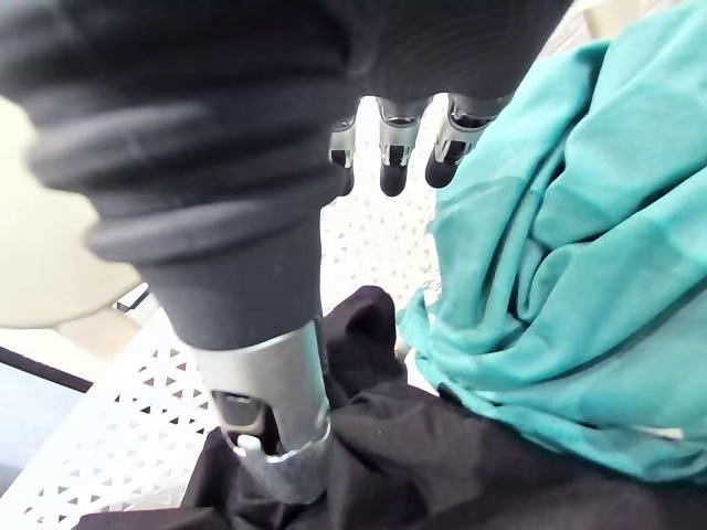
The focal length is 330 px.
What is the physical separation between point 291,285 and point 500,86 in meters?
0.061

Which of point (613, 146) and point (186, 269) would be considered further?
point (613, 146)

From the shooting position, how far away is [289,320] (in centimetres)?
6.0

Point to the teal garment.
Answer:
[576,254]

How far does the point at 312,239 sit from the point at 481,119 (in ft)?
0.230

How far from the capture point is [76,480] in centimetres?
13.5

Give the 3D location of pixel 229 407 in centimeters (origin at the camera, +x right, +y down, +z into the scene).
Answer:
(-2.2, 2.5, 6.4)

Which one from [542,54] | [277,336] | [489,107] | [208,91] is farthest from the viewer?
[542,54]

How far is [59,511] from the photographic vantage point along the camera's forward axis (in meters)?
0.132

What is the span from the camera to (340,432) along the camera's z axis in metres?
0.098

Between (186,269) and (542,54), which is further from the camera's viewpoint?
(542,54)

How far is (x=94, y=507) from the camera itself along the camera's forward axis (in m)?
0.141

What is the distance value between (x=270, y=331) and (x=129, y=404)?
0.406 feet

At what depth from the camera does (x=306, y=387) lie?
0.219ft

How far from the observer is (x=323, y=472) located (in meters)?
0.082

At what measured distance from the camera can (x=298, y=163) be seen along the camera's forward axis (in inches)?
1.99

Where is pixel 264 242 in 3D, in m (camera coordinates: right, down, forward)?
(-0.012, -0.005, 0.052)
